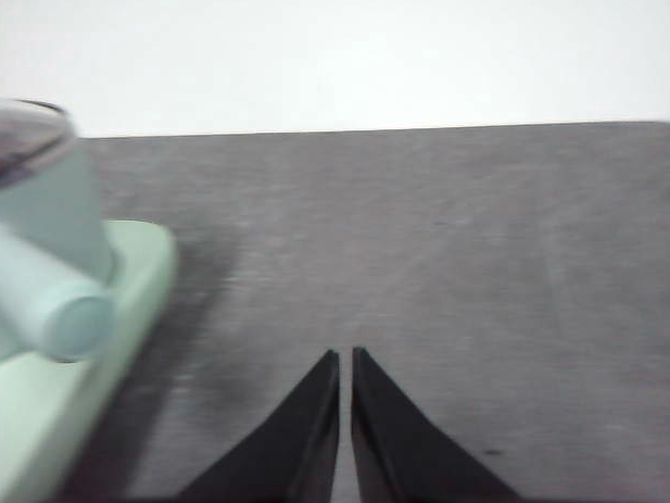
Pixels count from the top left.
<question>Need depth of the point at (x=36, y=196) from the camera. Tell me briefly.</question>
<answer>The point at (x=36, y=196) is at a depth of 233mm.</answer>
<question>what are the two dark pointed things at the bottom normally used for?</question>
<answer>gripping and picking things up</answer>
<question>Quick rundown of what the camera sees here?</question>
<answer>A mostly empty dark grey surface with a plain white background behind it. On the left, partly cut off, is a pale green object with a rounded base and a stubby cylinder sticking out. Two dark pointed gripper fingers come in from the bottom edge.</answer>
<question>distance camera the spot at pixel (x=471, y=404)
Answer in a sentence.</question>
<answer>The distance between the lens and the spot at pixel (x=471, y=404) is 272mm.</answer>
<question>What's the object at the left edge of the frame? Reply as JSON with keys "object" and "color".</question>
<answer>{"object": "unidentified item with a rounded base and a stubby cylindrical part, partly out of frame", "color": "pale mint green"}</answer>
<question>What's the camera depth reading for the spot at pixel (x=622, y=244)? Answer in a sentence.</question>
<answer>The spot at pixel (x=622, y=244) has a depth from the camera of 405mm.</answer>
